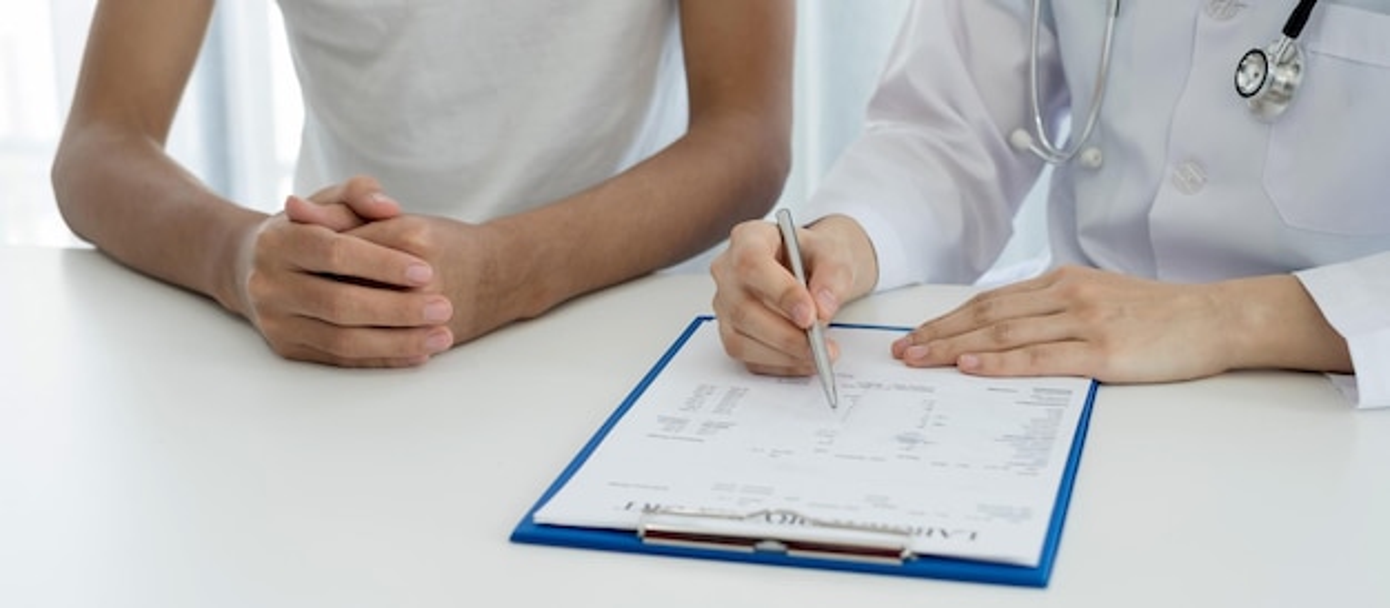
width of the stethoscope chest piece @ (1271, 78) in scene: 0.05m
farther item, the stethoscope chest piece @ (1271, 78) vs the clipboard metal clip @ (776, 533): the stethoscope chest piece
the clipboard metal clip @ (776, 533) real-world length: 0.12m
